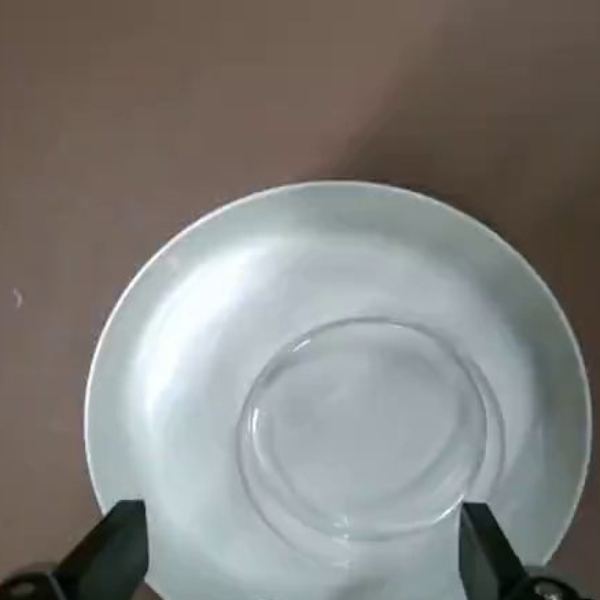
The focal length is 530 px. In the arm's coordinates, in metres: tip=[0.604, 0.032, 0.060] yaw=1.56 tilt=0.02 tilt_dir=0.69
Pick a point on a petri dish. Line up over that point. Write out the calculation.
Petri dish: pixel (368, 429)
Going straight down, the gripper lands at: (313, 447)
Gap right in the picture ≈ 0.022 m
Gap up in the picture ≈ 0.007 m
Picture right, in the arm's axes = (cos(yaw), sin(yaw)) = (cos(1.56), sin(1.56)) = (0.011, 1.000)
Picture up, in the arm's axes = (-sin(yaw), cos(yaw)) = (-1.000, 0.011)
Move = gap right × picture right + gap up × picture up = 0.022 × (0.011, 1.000) + 0.007 × (-1.000, 0.011) = (-0.007, 0.022) m
Goal = tip + move = (0.604, 0.032) + (-0.007, 0.022) = (0.597, 0.054) m
Distance to move = √((-0.007)² + 0.022²) = 0.023 m
Lined up before the move (within 0.02 m)? 0.023 ≥ 0.02, so no
